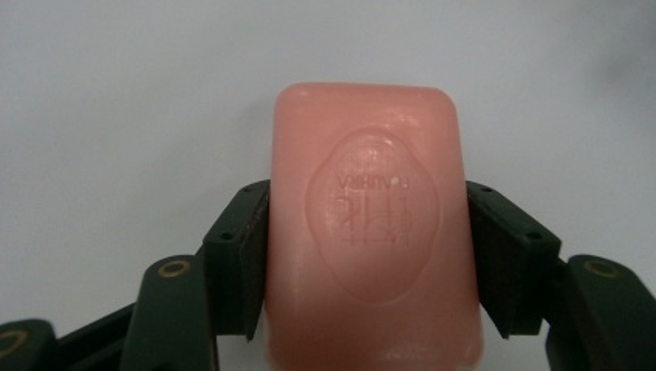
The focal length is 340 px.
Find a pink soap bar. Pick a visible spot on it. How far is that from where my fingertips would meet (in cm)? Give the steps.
Where the fingertips would meet: at (358, 204), depth: about 11.2 cm
Pink soap bar: at (372, 299), depth: about 6.8 cm
Ahead = object depth - fingertip depth = 6.8 - 11.2 = -4.4 cm
Right of the fingertips: about -0.1 cm
Down from the fingertips: about 1.7 cm
Straight-line distance = sqrt(ahead^2 + right^2 + down^2) = sqrt((-4.4)^2 + (-0.1)^2 + 1.7^2) = 4.7 cm
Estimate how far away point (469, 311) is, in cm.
7.1
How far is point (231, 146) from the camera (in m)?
0.116
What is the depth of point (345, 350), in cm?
6.7
